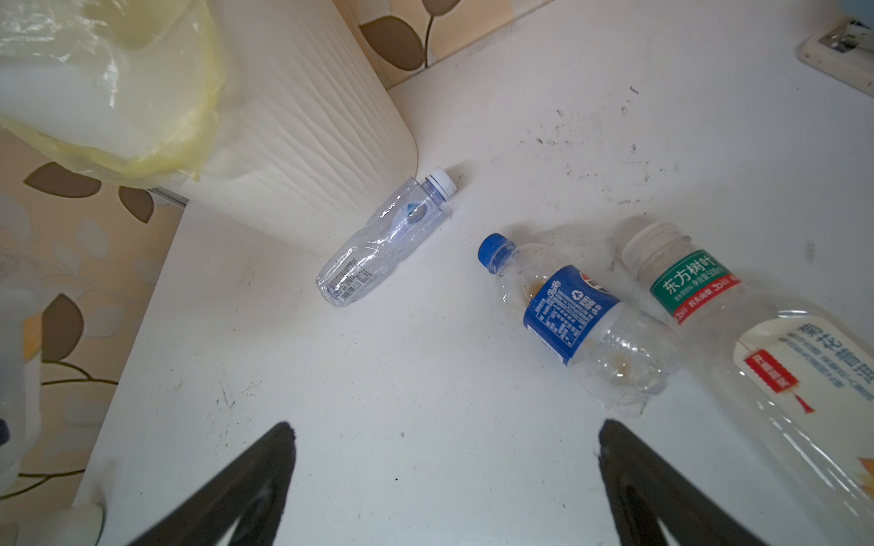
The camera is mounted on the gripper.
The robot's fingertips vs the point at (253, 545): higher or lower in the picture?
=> In the picture, the robot's fingertips appear higher than the point at (253, 545).
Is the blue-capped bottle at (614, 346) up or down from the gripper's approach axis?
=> In the gripper's own frame, pointing straight at the blue-capped bottle at (614, 346) requires the gripper to move down.
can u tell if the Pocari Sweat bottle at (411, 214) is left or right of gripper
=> To grasp the Pocari Sweat bottle at (411, 214), the jaws have to slide left.
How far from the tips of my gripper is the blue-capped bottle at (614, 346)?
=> Measured from the fingertips, the blue-capped bottle at (614, 346) is 13.6 cm away.
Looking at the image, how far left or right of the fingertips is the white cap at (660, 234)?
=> The lateral shift required before the jaws line up with the white cap at (660, 234) is 14.6 cm to the right.
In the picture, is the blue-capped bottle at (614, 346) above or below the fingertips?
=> In the picture, the blue-capped bottle at (614, 346) is above the fingertips.
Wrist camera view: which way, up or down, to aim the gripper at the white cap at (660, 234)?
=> As shown by the wrist cam, the gripper reaches the white cap at (660, 234) in aim by moving up.
